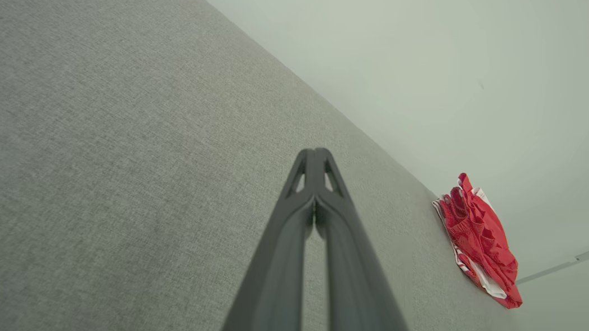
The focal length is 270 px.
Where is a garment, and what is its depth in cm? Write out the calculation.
Location: (487, 263)
Endpoints: (455, 187), (505, 305)
Size in pixels = √((505 - 455)² + (305 - 187)²) = 128 px
Actual size ≈ 21.3 cm
Distance = focal length × actual size / size in pixels = 270 × 21.3 / 128 = 44.9 cm
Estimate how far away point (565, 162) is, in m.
0.69
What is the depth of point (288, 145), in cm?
28.8
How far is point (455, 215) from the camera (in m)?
0.46
